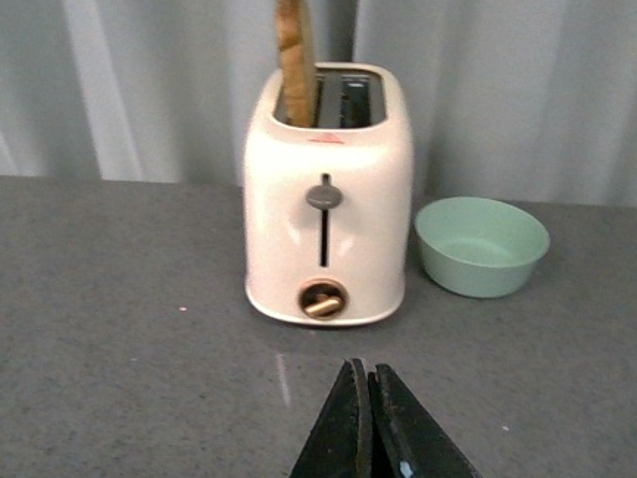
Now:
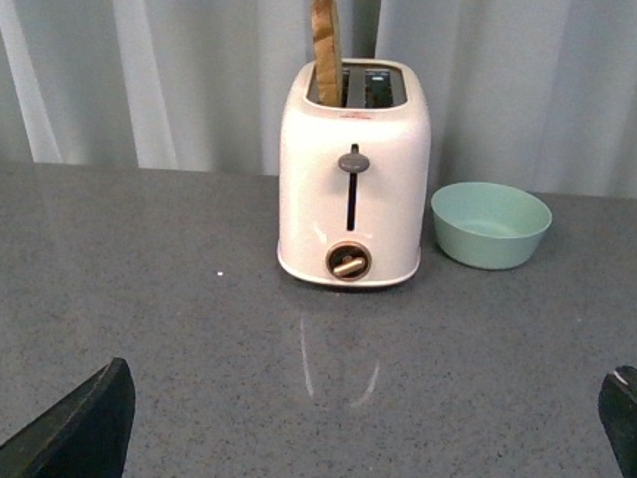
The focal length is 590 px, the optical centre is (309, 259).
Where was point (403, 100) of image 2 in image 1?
[382, 117]
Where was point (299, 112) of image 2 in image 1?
[264, 134]
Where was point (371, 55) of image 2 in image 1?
[349, 57]
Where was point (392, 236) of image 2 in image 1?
[369, 271]
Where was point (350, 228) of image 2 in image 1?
[323, 265]
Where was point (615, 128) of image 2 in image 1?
[616, 133]
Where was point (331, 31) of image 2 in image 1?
[300, 39]
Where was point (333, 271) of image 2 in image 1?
[305, 310]
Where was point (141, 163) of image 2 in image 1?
[104, 175]
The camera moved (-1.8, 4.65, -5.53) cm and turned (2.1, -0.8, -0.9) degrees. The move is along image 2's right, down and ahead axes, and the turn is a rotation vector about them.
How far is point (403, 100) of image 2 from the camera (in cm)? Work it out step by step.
Same point in image 1: (382, 117)
Lens distortion: small
Without the rotation = (382, 117) rotated by (-2.1, 0.8, 0.9) degrees = (392, 141)
Disparity in y = 141 − 100 = 41 px
Pixels from centre = 141 − 259 = -118 px
Depth = (focal length × move down − pixels from centre × move ahead) / disparity = (590 × 4.65 − (-118) × (-5.53)) / 41 = (2743.5 − 652.54) / 41 = 2090.96 / 41 = 51.0 cm
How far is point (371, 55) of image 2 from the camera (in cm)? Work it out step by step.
Same point in image 1: (349, 57)
Lens distortion: small
Without the rotation = (349, 57) rotated by (-2.1, 0.8, 0.9) degrees = (360, 81)
Disparity in y = 81 − 55 = 26 px
Pixels from centre = 81 − 259 = -178 px
Depth = (focal length × move down − pixels from centre × move ahead) / disparity = (590 × 4.65 − (-178) × (-5.53)) / 26 = (2743.5 − 984.34) / 26 = 1759.16 / 26 = 67.7 cm
